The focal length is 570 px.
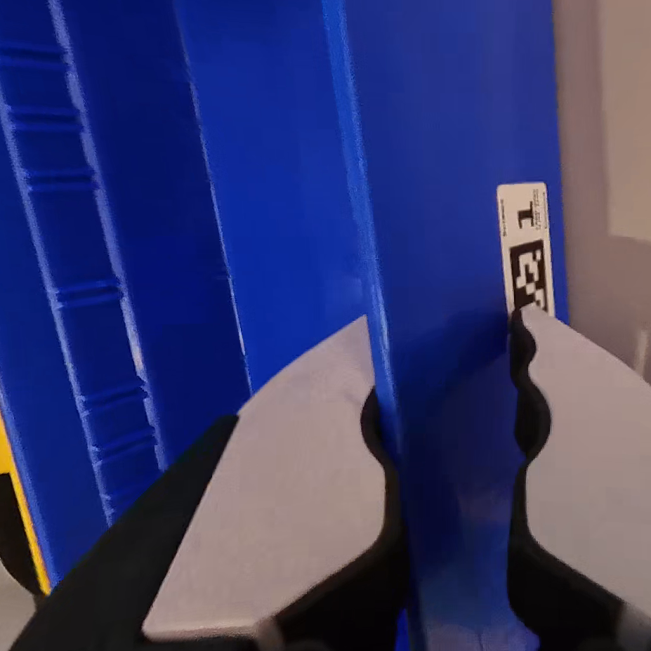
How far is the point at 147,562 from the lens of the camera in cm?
7.7

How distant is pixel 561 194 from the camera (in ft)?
0.503

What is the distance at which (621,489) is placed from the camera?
0.235ft

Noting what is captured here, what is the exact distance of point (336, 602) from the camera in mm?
69

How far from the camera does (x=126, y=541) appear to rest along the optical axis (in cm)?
8.0

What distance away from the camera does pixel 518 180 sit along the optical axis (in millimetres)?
134

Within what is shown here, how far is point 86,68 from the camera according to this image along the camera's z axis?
0.254 m

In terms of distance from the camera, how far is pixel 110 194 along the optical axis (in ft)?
0.860
